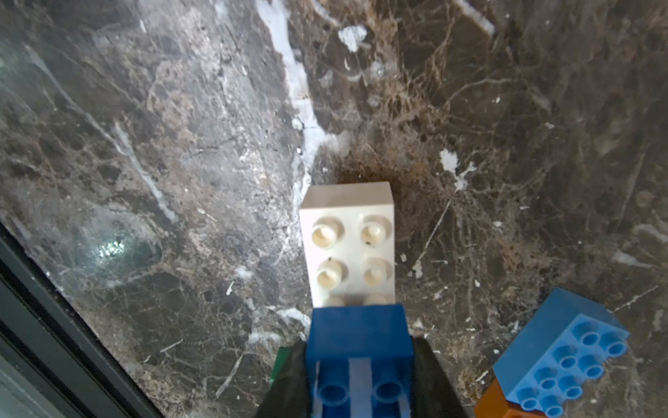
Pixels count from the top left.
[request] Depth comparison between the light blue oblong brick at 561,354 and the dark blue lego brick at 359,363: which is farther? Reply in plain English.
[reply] Of the pair the light blue oblong brick at 561,354 and the dark blue lego brick at 359,363, the one farther out is the light blue oblong brick.
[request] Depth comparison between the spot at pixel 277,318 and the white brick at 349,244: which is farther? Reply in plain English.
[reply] Of the pair the spot at pixel 277,318 and the white brick at 349,244, the one farther out is the spot at pixel 277,318.
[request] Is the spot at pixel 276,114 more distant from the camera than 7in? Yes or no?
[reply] No
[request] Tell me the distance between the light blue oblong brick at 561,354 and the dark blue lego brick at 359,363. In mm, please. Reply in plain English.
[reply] Straight-line distance, the light blue oblong brick at 561,354 to the dark blue lego brick at 359,363: 122mm.
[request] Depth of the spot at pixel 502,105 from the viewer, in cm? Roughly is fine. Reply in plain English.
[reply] The z-distance from the camera to the spot at pixel 502,105 is 11cm.
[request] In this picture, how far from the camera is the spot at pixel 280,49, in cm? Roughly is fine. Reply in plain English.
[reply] Relative to the camera, the spot at pixel 280,49 sits at a depth of 11cm.
